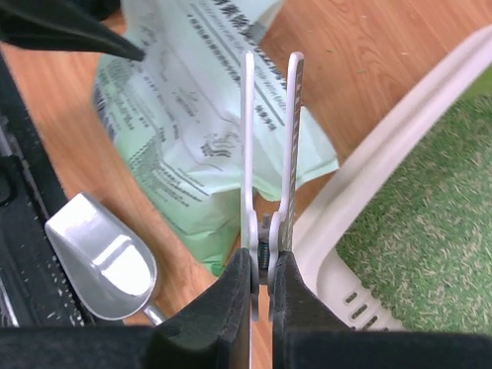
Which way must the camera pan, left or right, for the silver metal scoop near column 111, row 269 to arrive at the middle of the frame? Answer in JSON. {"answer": "left"}
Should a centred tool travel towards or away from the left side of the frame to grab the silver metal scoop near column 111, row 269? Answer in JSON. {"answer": "towards"}
